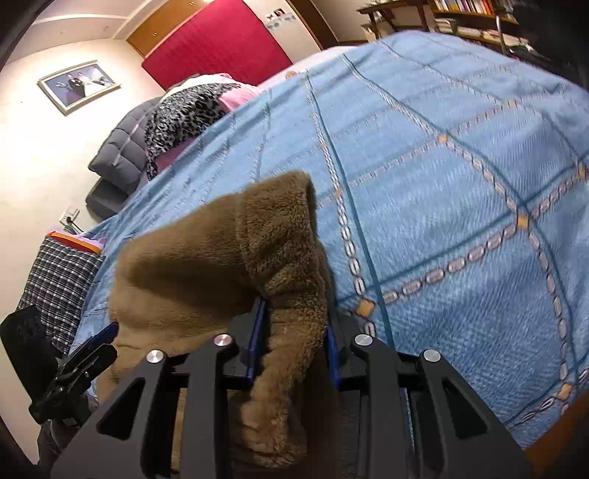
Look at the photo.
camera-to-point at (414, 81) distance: 28.1 centimeters.
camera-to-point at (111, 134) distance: 119.4 centimeters.
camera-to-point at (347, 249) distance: 17.4 centimeters.
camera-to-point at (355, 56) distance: 46.4 centimeters.
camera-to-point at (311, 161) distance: 29.8 centimeters.
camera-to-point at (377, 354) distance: 6.8 centimeters.
